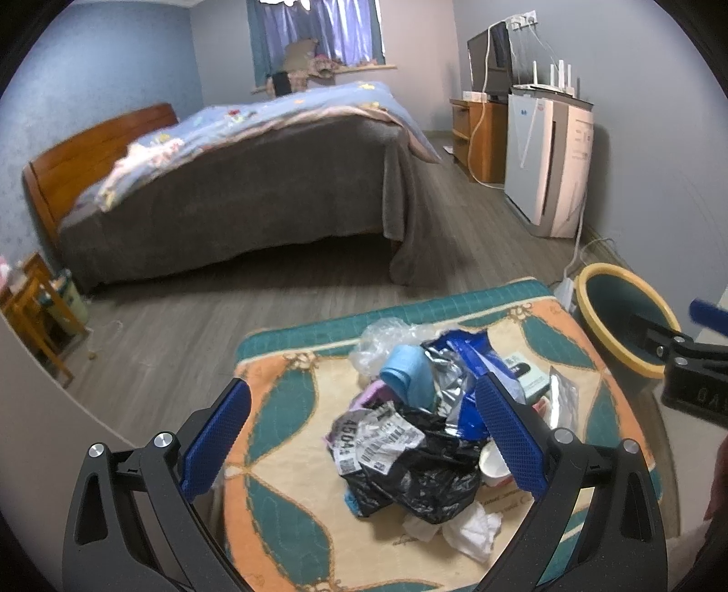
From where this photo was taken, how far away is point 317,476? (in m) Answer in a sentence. In camera coordinates, point 317,476 has a depth of 0.252m.
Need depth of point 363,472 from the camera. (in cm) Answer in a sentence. Seen from the camera, point 363,472 lies at a depth of 20.1cm.
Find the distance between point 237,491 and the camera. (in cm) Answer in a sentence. From where the picture was taken, point 237,491 is about 23.5cm away.
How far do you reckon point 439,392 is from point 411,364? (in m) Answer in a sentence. Measured in 3D, the distance from point 439,392 to point 411,364 is 0.052m.
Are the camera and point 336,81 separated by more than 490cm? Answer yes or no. No.
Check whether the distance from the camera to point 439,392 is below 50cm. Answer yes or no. Yes.
